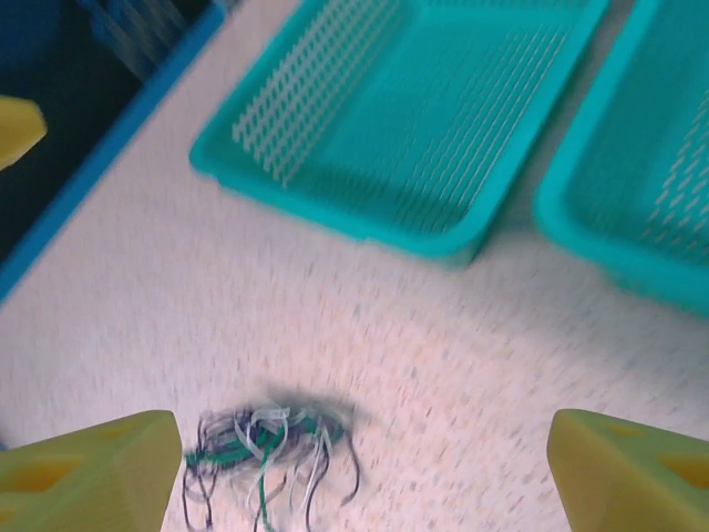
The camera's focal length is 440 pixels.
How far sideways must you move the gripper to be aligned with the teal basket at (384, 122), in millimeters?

26 millimeters to the right

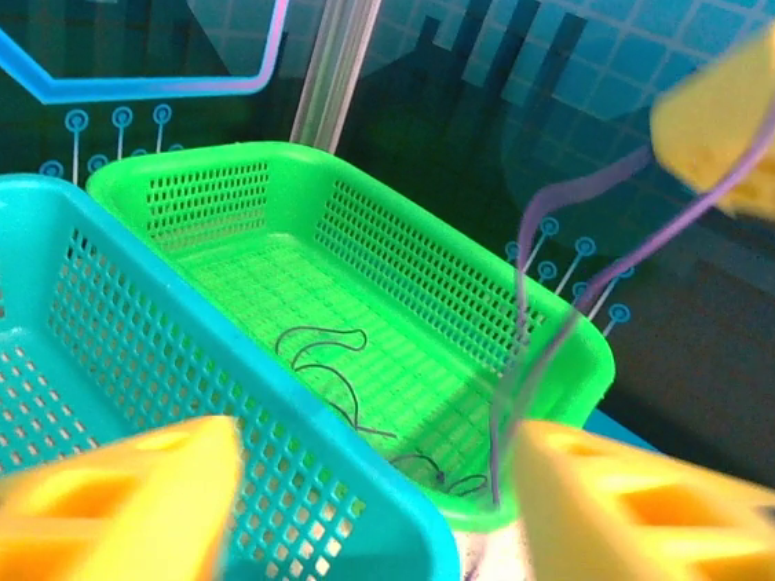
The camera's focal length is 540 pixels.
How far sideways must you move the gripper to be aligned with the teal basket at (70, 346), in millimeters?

200 millimeters to the left

